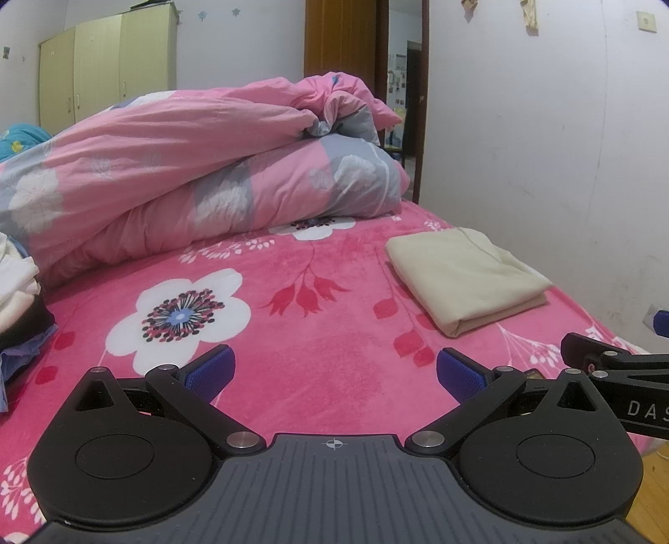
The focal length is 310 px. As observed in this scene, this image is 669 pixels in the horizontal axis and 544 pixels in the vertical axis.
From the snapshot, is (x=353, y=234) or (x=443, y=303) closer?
(x=443, y=303)

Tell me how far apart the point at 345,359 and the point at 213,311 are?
8.93 inches

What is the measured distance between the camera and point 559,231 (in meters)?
1.084

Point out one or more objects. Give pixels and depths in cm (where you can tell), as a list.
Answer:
- cream garment [468, 276]: 47.4 cm
- wardrobe [105, 62]
- pink floral bed sheet [325, 326]: 44.5 cm

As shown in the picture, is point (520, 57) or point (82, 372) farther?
point (520, 57)

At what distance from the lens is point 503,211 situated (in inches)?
54.72

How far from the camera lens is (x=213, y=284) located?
0.527 metres

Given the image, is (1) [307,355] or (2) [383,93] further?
(2) [383,93]

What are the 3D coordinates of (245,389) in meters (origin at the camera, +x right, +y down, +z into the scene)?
(-0.104, 0.133, 0.338)

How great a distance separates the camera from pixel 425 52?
1.617 m

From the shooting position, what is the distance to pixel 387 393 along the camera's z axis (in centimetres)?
33.5

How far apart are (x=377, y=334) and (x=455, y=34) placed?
184.1 centimetres

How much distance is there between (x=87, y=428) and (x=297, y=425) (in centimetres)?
27.6

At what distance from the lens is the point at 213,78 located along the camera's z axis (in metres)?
1.956

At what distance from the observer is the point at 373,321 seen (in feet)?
1.501

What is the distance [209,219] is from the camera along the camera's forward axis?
2.023 ft

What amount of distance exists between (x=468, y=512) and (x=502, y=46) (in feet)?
5.727

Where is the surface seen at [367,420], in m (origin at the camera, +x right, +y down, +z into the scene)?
(0.034, 0.152, 0.302)
